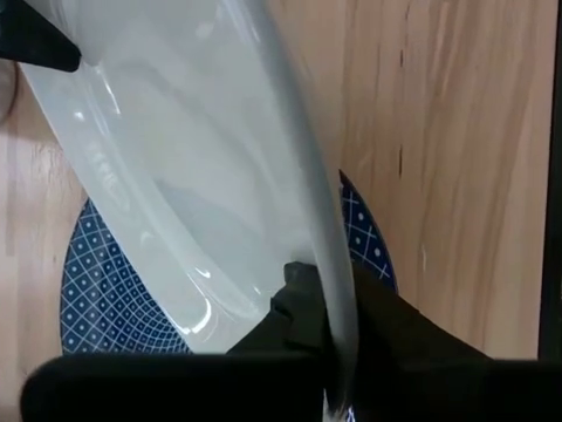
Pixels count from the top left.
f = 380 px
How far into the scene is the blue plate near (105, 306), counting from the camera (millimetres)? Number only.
210

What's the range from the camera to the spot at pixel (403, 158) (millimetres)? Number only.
203

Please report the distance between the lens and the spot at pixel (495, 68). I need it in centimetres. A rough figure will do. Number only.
18

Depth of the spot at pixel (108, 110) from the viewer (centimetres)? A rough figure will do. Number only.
19

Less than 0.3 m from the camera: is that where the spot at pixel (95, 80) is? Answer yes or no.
Yes.

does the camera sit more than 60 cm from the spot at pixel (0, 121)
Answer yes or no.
No.

